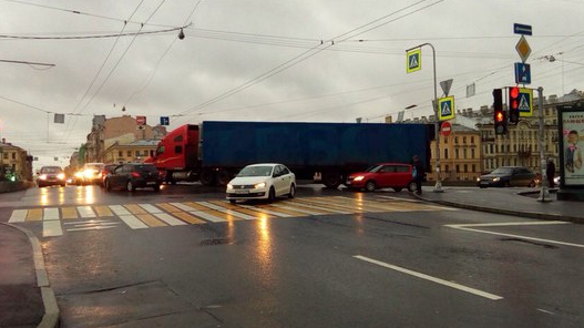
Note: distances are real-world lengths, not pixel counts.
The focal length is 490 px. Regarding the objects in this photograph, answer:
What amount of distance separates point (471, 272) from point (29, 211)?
1466cm

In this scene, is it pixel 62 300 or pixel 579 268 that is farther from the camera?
pixel 579 268

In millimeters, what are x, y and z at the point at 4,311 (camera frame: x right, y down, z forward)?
(-3009, 1551, 5080)

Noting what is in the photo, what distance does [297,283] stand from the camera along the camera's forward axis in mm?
6346

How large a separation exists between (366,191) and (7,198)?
1757 cm

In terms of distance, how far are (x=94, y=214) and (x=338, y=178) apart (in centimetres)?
1671

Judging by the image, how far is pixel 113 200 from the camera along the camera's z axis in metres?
20.6

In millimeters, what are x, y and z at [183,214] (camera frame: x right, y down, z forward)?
(-3242, 1506, 14640)

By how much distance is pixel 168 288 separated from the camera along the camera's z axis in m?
6.17

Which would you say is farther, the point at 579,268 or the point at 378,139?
the point at 378,139

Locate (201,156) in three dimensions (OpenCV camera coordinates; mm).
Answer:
(-5261, -414, 28434)

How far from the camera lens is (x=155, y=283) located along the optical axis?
6.46 metres

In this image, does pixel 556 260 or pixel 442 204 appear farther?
pixel 442 204

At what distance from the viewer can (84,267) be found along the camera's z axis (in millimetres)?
7497

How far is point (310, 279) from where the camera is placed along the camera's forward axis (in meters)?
6.51

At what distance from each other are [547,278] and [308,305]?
3466 millimetres

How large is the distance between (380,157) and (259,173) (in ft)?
39.5

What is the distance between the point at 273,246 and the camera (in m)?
8.99

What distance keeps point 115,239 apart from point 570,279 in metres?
7.98

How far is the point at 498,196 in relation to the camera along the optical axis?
70.4 ft

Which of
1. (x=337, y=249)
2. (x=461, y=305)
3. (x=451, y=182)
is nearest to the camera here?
(x=461, y=305)

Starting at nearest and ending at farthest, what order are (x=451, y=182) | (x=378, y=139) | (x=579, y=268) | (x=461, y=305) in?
(x=461, y=305), (x=579, y=268), (x=378, y=139), (x=451, y=182)

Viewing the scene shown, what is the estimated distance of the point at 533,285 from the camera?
6292 mm
